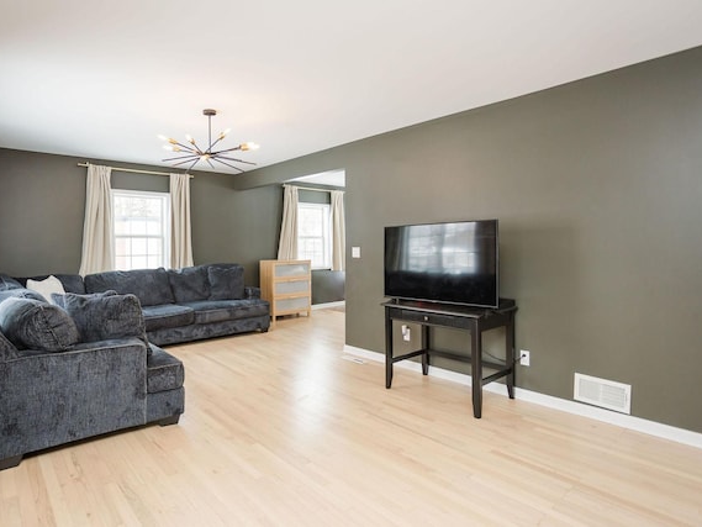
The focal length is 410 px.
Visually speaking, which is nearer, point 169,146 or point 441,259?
point 441,259

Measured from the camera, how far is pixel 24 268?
17.4 feet

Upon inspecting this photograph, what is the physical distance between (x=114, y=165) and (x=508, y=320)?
18.9 ft

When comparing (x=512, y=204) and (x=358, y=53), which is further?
(x=512, y=204)

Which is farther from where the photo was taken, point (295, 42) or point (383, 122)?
point (383, 122)

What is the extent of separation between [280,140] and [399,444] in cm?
360

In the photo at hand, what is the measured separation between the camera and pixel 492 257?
10.4ft

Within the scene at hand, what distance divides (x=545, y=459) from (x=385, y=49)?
2713 mm

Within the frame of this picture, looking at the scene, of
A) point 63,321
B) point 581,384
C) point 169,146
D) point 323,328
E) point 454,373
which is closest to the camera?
point 63,321

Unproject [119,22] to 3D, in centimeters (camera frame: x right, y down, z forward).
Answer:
(-131, -135, 228)

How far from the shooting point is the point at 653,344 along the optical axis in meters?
2.83

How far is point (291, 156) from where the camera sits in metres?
5.68

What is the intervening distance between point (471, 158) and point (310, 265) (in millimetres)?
4227

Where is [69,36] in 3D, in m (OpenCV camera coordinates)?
(-1.69, -1.36, 2.42)

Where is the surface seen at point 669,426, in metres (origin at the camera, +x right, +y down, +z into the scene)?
(2.11, 1.08, 2.75)

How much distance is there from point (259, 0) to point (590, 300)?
117 inches

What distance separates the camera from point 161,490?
212 centimetres

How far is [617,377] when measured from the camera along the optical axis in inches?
117

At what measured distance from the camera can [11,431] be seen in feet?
7.59

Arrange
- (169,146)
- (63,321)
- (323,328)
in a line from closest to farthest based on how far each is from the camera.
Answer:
(63,321) < (169,146) < (323,328)

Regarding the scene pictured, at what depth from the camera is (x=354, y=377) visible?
406 cm

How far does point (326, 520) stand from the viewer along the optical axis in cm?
191

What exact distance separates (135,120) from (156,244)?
2.84m
